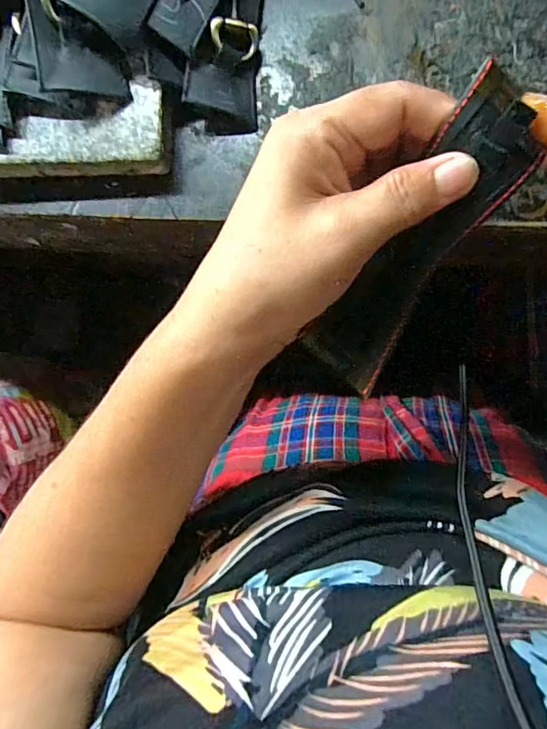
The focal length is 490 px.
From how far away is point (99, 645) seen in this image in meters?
0.27

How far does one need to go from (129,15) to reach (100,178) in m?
0.08

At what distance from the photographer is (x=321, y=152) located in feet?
0.55

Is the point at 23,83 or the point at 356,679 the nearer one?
the point at 356,679

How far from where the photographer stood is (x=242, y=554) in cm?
27.8

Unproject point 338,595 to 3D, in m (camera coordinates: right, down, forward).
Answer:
(0.031, 0.105, 0.232)

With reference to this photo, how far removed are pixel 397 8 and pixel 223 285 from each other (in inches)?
7.51

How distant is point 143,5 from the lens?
23.0 cm

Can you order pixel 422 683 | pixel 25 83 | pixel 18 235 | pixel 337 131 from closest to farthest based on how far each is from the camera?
pixel 337 131
pixel 422 683
pixel 25 83
pixel 18 235

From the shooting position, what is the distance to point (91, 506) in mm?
238

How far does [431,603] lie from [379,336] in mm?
125

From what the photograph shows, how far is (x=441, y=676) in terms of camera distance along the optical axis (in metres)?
0.20

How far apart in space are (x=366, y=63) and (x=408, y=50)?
22 mm

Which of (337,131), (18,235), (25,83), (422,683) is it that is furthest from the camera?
(18,235)

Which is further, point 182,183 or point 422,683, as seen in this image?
point 182,183

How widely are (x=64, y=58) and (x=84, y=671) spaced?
11.45 inches

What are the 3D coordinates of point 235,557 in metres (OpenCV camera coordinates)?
(-0.020, 0.104, 0.280)

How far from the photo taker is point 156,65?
0.791ft

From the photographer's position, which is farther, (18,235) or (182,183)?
(18,235)

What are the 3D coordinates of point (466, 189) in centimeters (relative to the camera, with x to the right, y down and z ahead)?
(7.1, -6.5, 17.2)

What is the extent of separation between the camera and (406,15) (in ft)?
0.80

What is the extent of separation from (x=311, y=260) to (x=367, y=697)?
0.559 feet

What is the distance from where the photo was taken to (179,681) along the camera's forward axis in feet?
0.68
